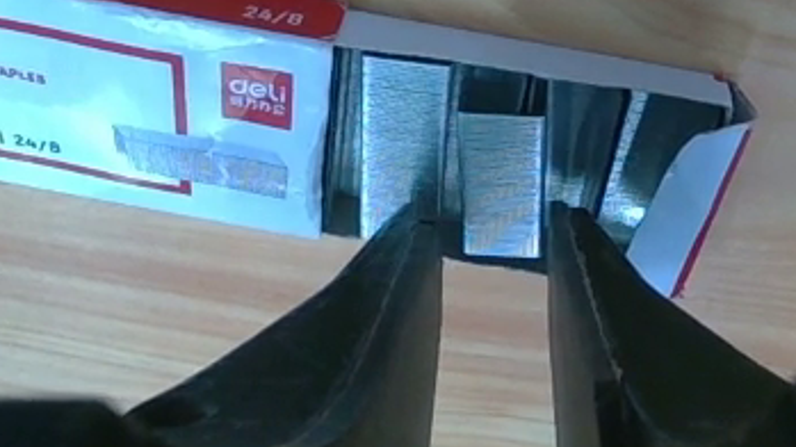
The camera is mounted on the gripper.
Prompt: What gripper opening do I need for the silvery staple strip at (500, 140), in m? Reply in plain English.
Response: The silvery staple strip at (500, 140) has a width of 0.012 metres.

